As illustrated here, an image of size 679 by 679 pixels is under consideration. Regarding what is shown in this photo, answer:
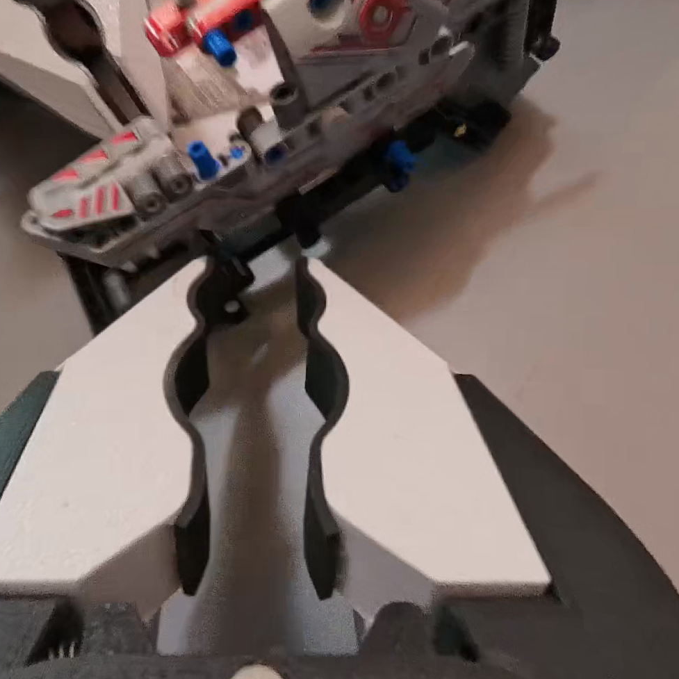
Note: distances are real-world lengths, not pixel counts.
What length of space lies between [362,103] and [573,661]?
120mm

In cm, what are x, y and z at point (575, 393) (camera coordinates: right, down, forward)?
(6.3, 1.4, 16.9)

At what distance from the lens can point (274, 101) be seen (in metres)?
0.126

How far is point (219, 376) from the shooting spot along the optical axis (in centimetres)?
18.2

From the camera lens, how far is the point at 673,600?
0.228 feet

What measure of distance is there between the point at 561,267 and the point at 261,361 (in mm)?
99

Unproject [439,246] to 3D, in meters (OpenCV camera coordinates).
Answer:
(0.031, -0.032, 0.194)

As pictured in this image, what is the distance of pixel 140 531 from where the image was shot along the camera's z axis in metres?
0.066

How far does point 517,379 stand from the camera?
17.2 centimetres

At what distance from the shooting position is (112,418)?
8.1 cm

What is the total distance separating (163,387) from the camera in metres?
0.087

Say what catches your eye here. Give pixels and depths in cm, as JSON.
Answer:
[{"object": "striped grey nose", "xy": [95, 194], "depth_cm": 12.7}]

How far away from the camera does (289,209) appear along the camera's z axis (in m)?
0.158
